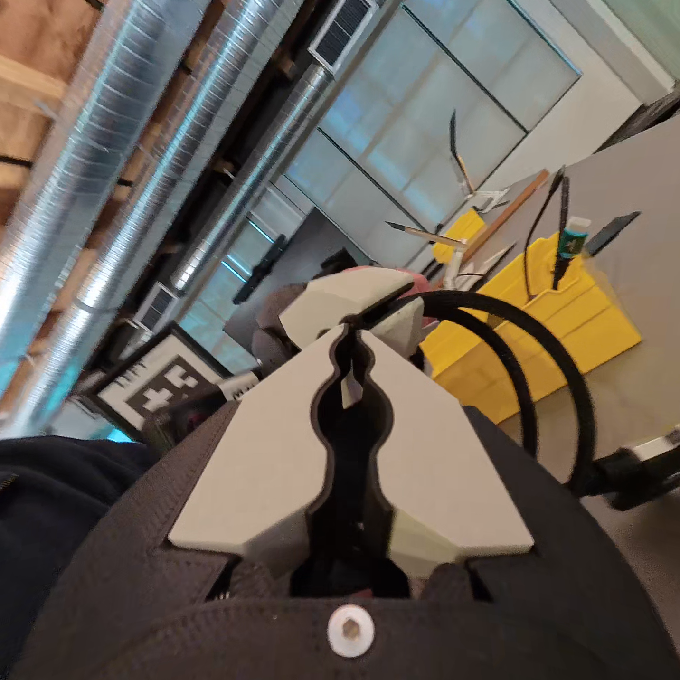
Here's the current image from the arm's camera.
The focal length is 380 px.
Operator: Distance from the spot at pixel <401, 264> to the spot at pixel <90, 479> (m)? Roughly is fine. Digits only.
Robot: 4.9
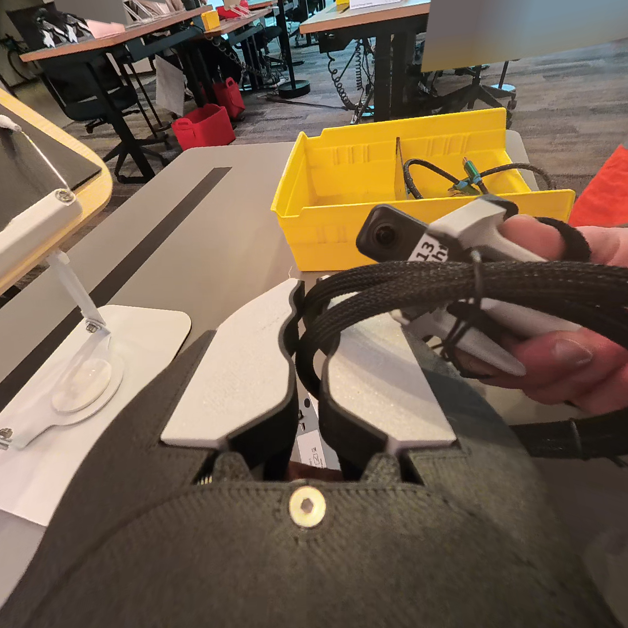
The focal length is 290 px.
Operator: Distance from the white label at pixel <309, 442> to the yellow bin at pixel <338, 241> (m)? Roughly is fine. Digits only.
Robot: 0.2
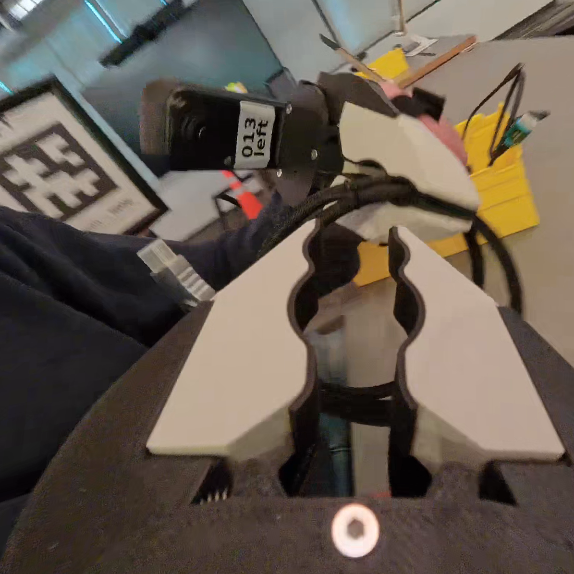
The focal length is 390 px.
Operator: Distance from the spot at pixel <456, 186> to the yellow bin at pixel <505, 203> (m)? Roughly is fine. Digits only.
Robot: 0.3
